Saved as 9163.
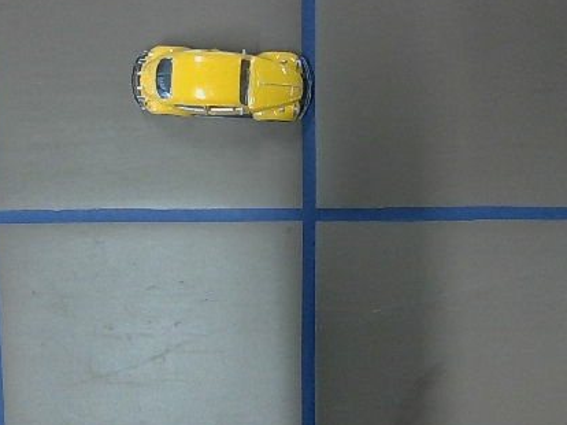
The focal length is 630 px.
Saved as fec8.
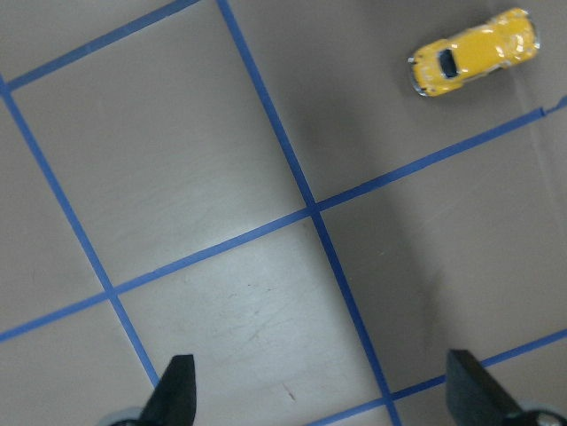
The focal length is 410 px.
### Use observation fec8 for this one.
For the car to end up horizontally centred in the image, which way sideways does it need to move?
left

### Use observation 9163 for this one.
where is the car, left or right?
left

